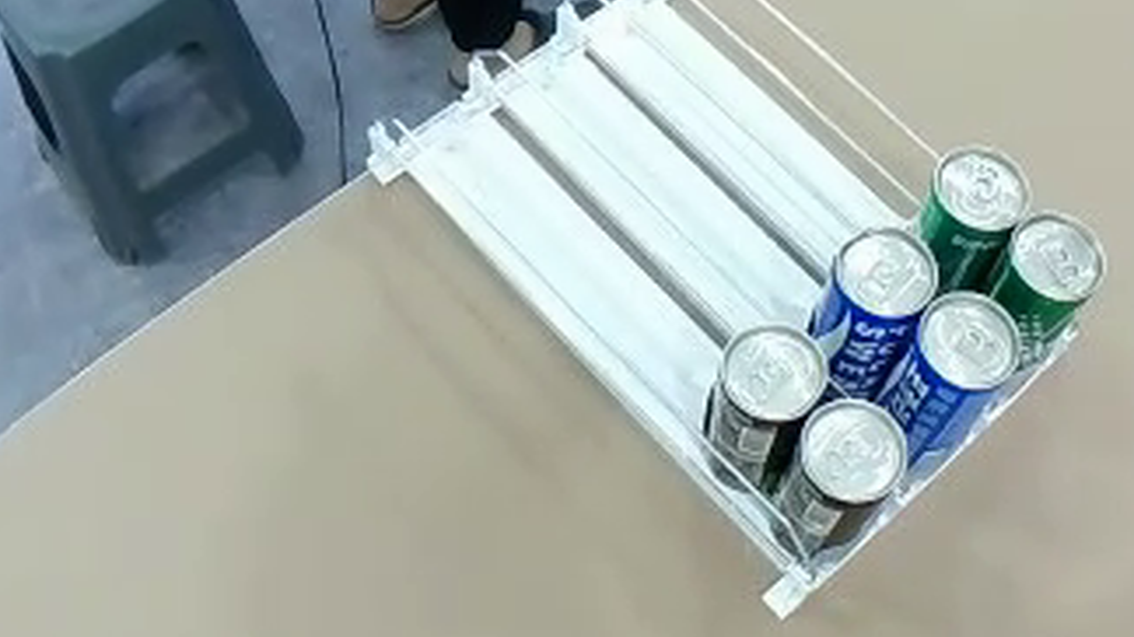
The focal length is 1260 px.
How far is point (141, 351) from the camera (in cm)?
70.9
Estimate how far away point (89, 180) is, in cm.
154.1
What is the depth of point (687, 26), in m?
0.84
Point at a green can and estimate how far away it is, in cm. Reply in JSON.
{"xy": [1051, 274], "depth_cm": 61.9}
